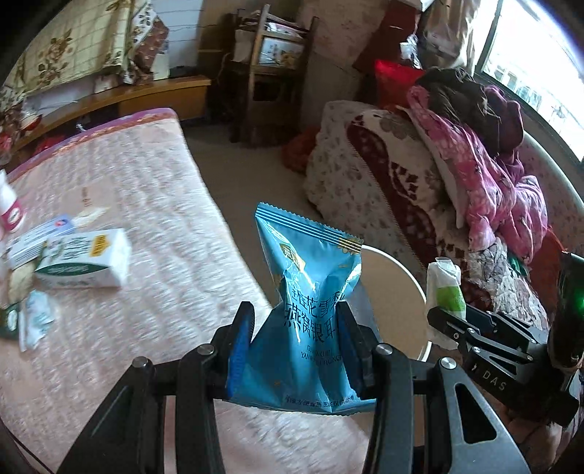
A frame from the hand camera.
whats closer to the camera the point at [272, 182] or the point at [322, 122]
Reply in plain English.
The nearer to the camera, of the point at [272, 182] and the point at [322, 122], is the point at [322, 122].
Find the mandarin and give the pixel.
I don't see any mandarin in this image.
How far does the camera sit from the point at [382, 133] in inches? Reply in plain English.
Along the camera's viewing axis, the point at [382, 133] is 21.1 inches out.
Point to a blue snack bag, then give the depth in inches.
[310, 310], 4.3 inches
